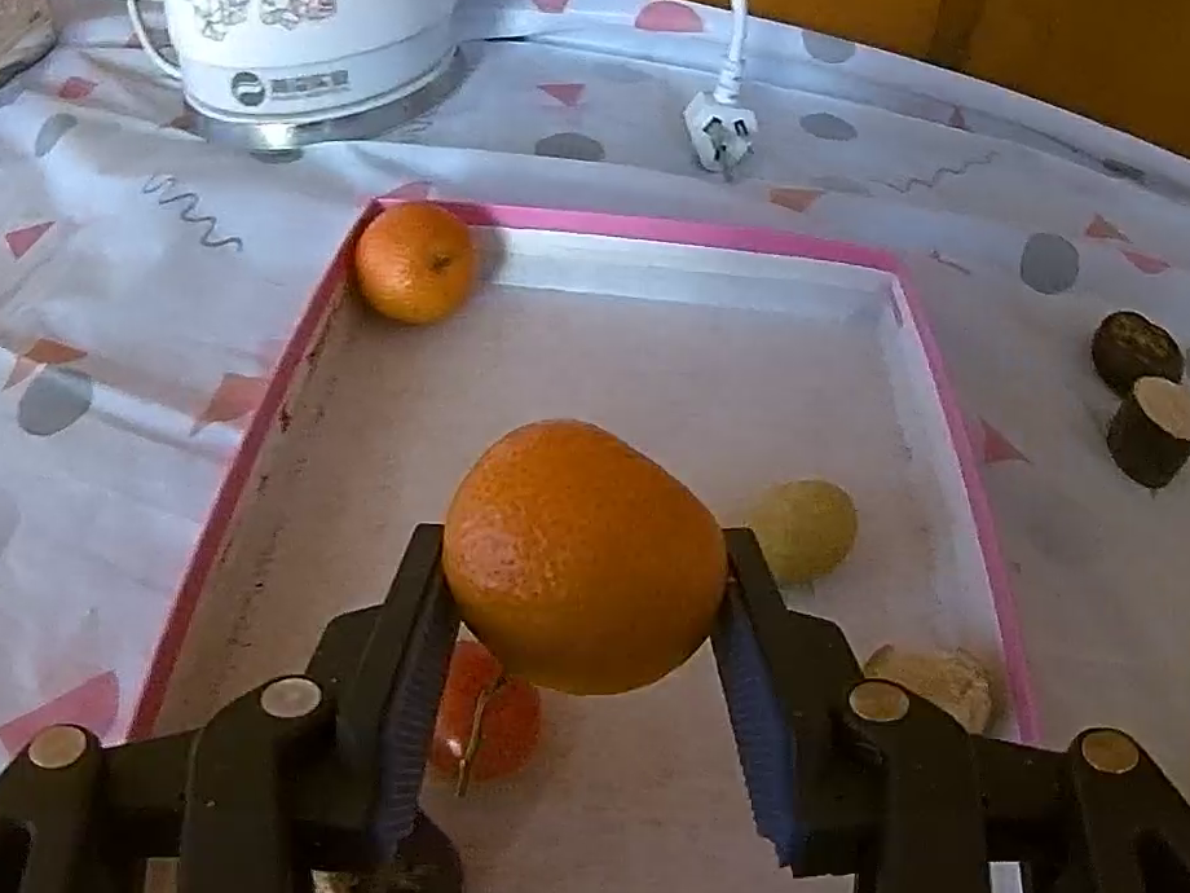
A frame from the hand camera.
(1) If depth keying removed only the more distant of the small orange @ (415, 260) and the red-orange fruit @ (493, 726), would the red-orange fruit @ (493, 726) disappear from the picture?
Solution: no
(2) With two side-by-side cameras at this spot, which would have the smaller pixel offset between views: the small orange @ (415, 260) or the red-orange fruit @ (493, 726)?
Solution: the small orange
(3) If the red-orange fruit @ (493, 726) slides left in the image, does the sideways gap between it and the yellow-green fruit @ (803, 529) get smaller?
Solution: no
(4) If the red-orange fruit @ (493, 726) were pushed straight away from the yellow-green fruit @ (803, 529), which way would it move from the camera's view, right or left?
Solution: left
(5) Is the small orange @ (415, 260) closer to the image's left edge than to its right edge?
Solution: yes
